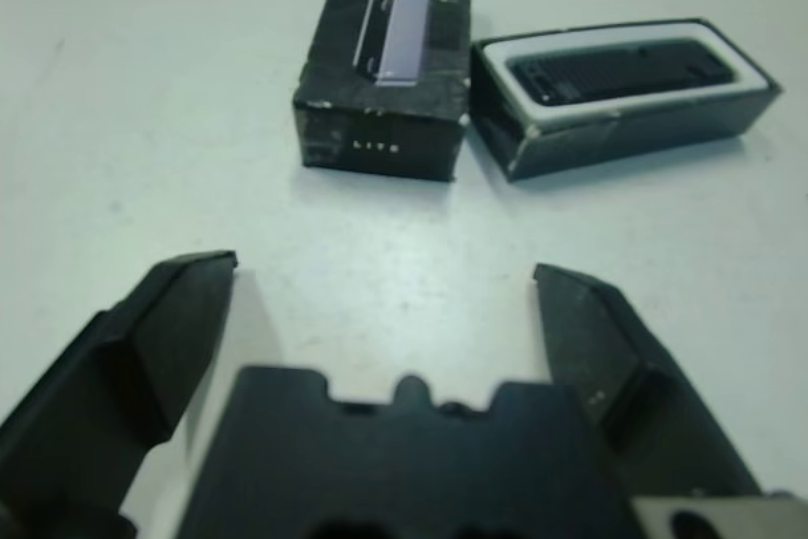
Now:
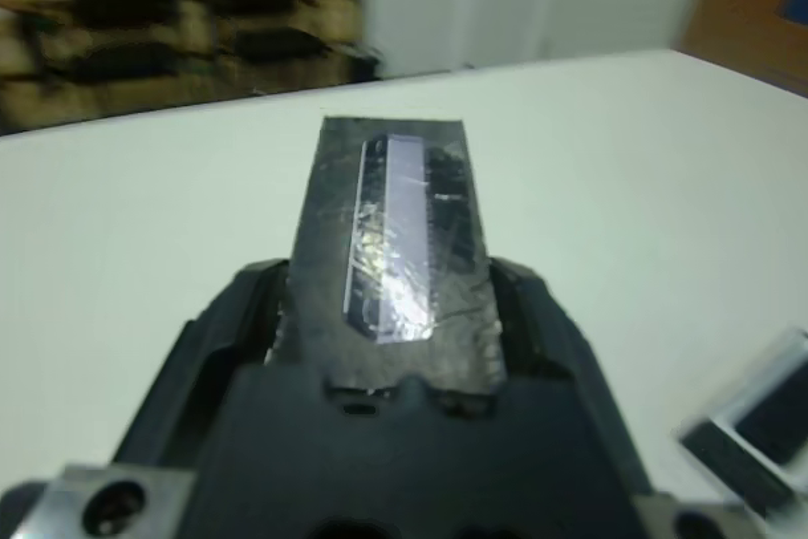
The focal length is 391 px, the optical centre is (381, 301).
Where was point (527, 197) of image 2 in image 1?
out of view
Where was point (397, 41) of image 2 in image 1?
out of view
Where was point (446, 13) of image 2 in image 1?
out of view
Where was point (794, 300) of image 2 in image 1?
[742, 27]
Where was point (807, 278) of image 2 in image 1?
[781, 19]
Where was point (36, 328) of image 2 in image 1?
out of view
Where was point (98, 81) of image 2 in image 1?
out of view
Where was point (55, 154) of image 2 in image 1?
out of view
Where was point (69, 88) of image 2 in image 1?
out of view
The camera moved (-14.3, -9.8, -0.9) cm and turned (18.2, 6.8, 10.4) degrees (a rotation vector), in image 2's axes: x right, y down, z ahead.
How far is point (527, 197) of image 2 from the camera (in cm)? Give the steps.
In image 1: out of view, so can't triangulate
Estimated depth ≈ 34.3 cm
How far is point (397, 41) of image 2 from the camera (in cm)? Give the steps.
In image 1: out of view, so can't triangulate
Estimated depth ≈ 255.3 cm
